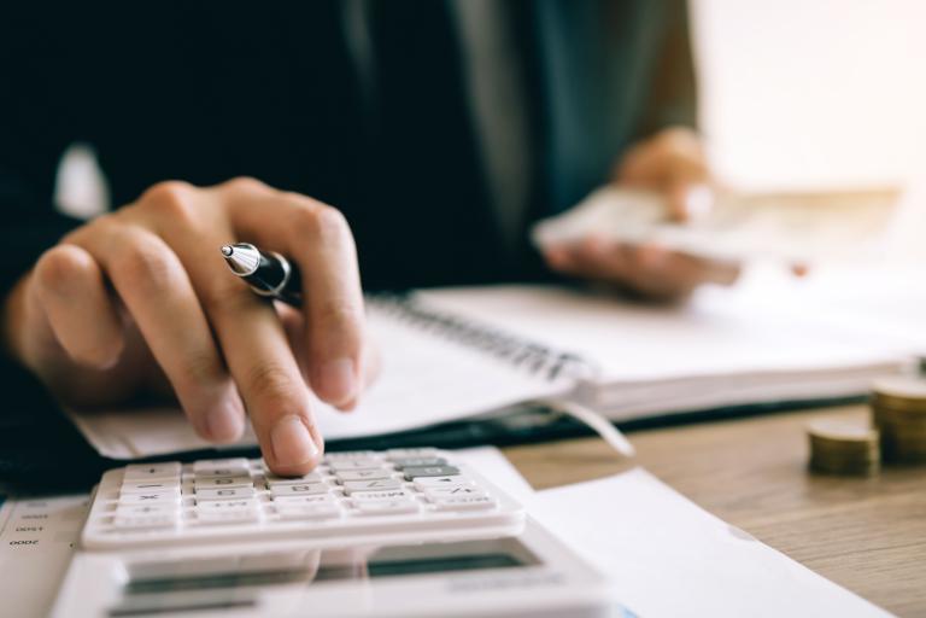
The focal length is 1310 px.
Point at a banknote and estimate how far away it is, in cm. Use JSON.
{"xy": [734, 223], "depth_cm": 64.8}
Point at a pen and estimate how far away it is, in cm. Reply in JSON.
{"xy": [265, 272], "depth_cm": 38.7}
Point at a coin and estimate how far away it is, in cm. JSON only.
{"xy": [843, 447], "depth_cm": 40.8}
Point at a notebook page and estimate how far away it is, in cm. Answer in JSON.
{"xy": [387, 403], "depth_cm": 44.1}
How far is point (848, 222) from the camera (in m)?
0.58
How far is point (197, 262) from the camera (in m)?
0.41
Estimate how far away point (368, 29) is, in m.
0.86
